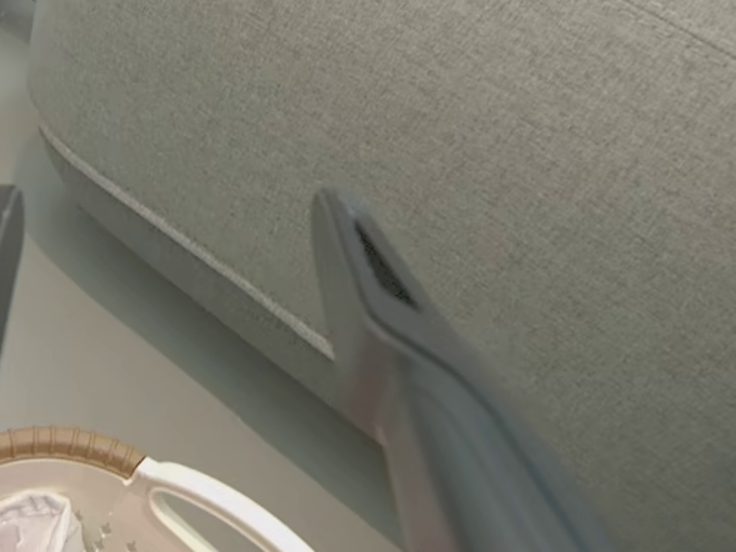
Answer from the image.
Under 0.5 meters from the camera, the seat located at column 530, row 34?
Yes
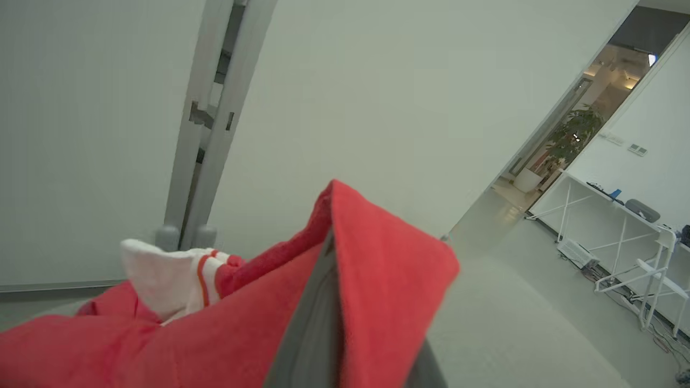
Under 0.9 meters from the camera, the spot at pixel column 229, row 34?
Yes
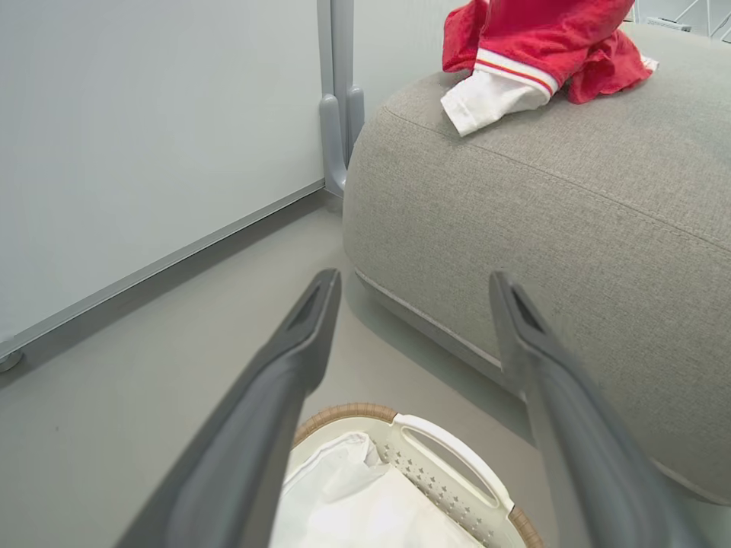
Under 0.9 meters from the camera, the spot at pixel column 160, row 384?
Yes
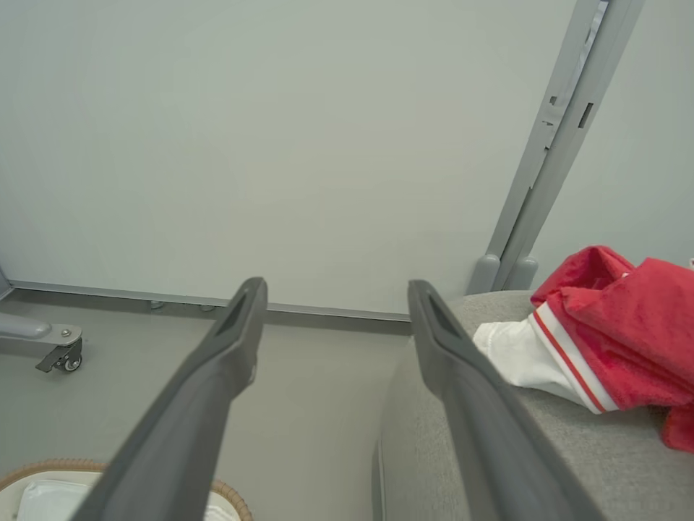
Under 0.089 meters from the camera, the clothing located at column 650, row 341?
No
